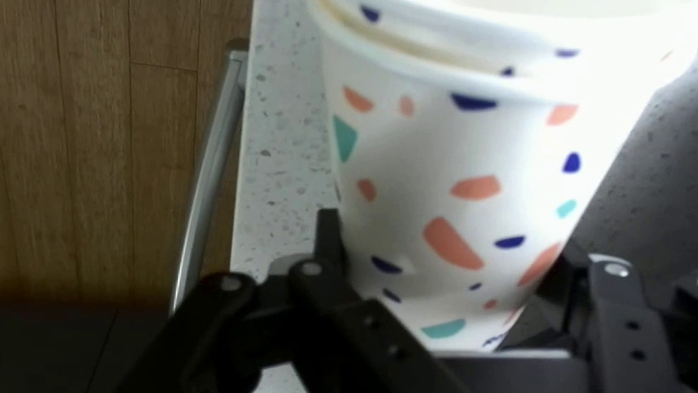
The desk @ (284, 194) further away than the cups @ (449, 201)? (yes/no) Yes.
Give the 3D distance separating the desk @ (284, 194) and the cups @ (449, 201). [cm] 9.8 cm.
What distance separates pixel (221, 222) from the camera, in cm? 124.2 cm.
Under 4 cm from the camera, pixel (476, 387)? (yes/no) No.
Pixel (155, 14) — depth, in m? 0.995 m.
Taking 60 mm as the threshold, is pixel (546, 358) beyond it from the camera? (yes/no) Yes.
